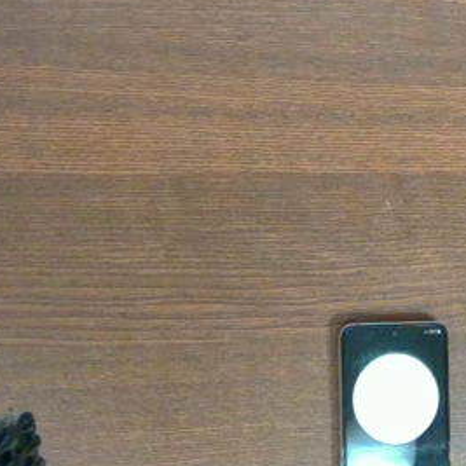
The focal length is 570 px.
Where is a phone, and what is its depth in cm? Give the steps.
Position in the image: (393, 376)
Edges: (340, 445), (448, 443)
Size in pixels = √((448 − 340)² + (445 − 443)²) = 108 px
Physical size ≈ 7.1 cm
Distance from the camera = focal length × physical size ÷ size in pixels = 570 × 7.1 ÷ 108 = 37.5 cm
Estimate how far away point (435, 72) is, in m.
0.391
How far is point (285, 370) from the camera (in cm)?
35.8
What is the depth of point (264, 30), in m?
0.372
